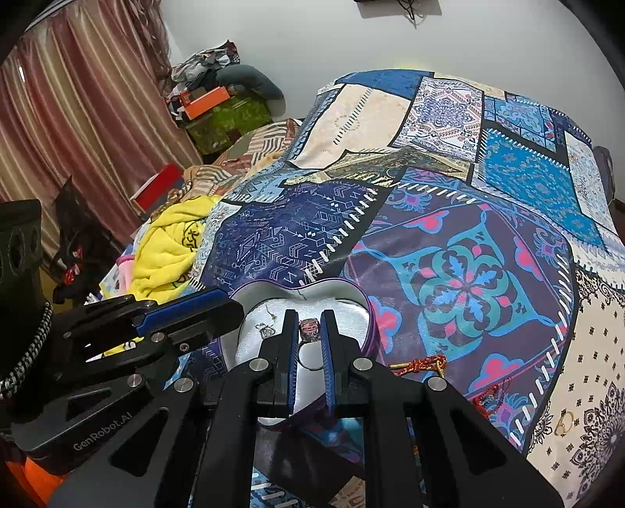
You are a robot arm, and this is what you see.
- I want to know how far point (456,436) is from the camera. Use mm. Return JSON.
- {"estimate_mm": 41}
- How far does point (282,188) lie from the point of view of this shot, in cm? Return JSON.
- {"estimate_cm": 32.2}
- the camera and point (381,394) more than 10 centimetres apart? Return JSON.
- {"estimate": false}
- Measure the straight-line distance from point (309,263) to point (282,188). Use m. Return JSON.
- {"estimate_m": 0.166}
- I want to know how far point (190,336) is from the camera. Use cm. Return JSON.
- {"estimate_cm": 9.9}
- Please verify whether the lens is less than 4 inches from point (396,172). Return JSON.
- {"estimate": false}
